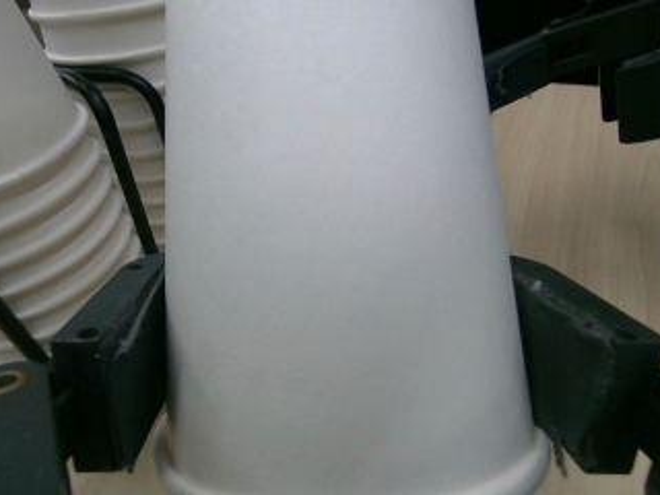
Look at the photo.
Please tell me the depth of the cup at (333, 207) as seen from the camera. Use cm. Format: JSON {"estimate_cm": 5.8}
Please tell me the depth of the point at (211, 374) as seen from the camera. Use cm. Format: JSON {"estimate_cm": 6.6}
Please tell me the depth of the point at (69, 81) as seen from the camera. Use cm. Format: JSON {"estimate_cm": 16.9}
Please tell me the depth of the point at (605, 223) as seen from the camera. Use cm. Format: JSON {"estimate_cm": 29.3}
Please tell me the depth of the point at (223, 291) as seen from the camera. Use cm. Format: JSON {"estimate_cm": 6.3}
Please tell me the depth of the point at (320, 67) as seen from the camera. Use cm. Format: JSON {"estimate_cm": 5.7}
